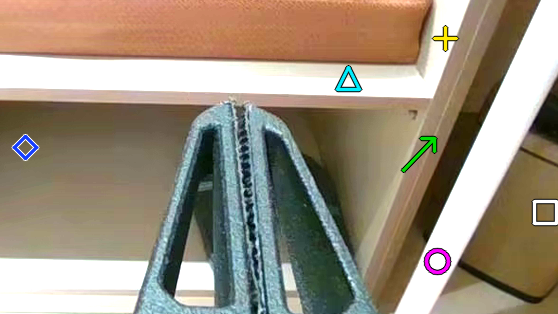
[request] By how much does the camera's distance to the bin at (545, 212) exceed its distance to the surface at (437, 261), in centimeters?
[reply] 17.8 cm
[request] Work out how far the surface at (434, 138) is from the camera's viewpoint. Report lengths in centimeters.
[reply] 72.0 cm
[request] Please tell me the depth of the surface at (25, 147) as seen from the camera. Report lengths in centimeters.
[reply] 101.2 cm
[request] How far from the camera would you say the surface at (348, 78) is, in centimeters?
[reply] 68.6 cm
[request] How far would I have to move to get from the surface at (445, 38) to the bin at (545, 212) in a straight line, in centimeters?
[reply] 39.3 cm
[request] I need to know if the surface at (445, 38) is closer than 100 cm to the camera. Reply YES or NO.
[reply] YES
